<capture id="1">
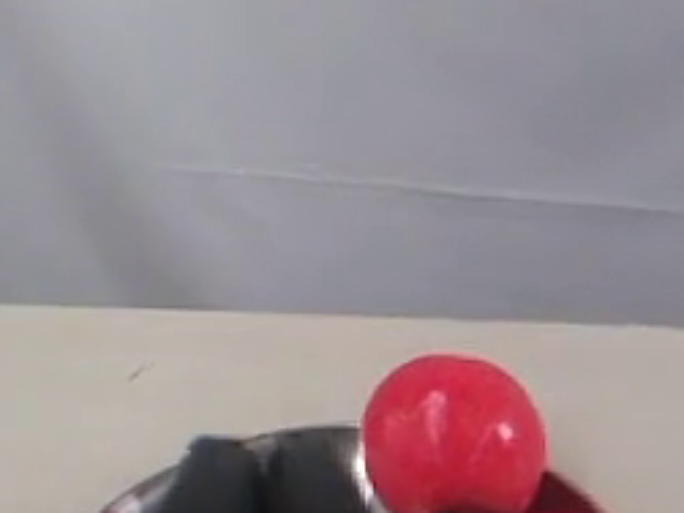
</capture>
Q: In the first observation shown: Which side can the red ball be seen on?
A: right
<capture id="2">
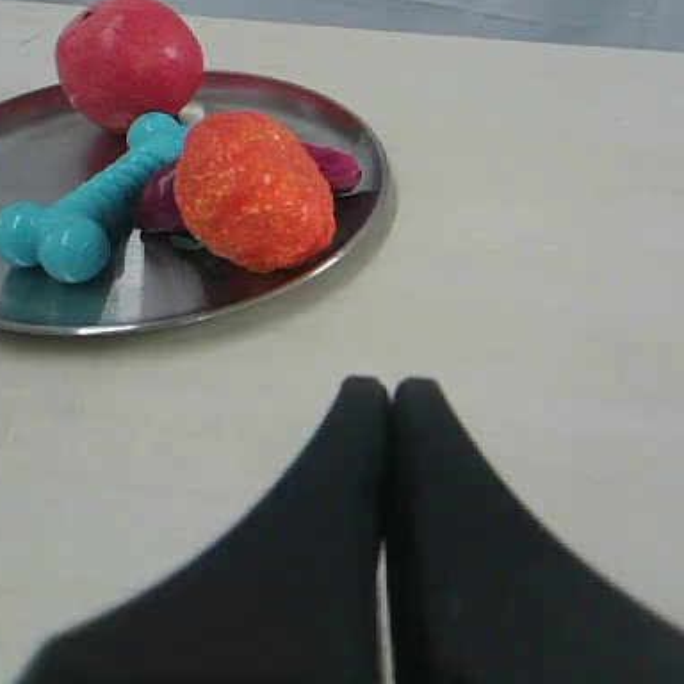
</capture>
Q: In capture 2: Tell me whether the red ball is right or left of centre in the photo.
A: left
